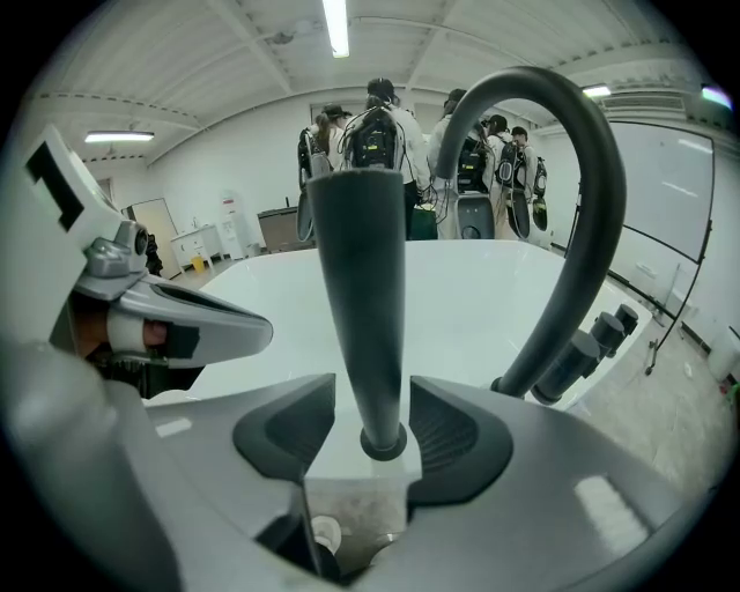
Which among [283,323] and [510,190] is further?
[510,190]

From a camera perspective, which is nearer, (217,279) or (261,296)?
(217,279)

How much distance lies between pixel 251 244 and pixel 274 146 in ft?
5.760

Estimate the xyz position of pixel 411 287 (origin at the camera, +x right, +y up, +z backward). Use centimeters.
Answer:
(17.0, 2.2, -77.2)

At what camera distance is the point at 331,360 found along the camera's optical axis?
728 millimetres

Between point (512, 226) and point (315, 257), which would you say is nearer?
point (315, 257)

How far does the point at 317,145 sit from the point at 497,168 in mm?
1397

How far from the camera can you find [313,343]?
2.419 feet

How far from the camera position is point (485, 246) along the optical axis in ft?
2.412

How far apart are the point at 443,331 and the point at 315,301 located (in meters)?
0.612

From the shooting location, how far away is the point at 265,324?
11.0 centimetres

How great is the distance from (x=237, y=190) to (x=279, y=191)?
2.681 feet

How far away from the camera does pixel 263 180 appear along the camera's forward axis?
7.692 feet

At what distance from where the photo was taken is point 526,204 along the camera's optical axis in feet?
3.646

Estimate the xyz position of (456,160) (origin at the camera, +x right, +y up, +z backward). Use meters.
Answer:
(0.098, 0.157, -0.167)

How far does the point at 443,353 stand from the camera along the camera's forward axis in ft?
2.417

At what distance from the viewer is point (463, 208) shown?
1031mm
